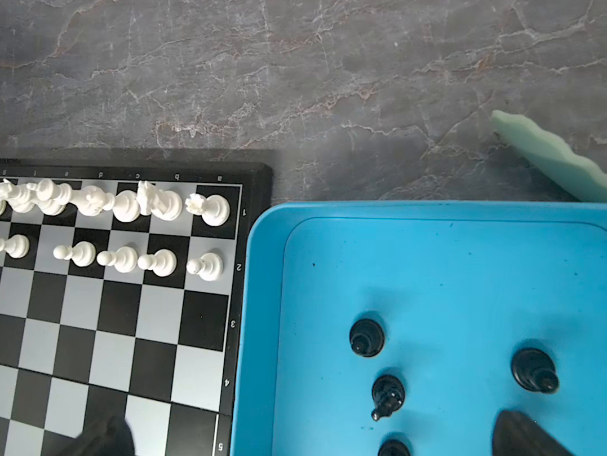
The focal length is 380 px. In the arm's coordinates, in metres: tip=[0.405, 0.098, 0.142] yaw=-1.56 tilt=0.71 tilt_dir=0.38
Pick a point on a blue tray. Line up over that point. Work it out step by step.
Blue tray: at (454, 255)
Spot straight below the gripper: (370, 356)
Gap right in the image ≈ 0.047 m
Gap up in the image ≈ 0.049 m
Image right, in the arm's axes = (cos(yaw), sin(yaw)) = (cos(-1.56), sin(-1.56)) = (0.011, -1.000)
Image up, in the arm's axes = (-sin(yaw), cos(yaw)) = (1.000, 0.011)
Move = gap right * image right + gap up * image up = 0.047 * (0.011, -1.000) + 0.049 * (1.000, 0.011) = (0.050, -0.046) m
Target = tip + move = (0.405, 0.098) + (0.050, -0.046) = (0.455, 0.052) m
Length of the move = sqrt(0.050^2 + (-0.046)^2) = 0.068 m
Lined up already (within 0.02 m)? 0.068 >= 0.02, so no
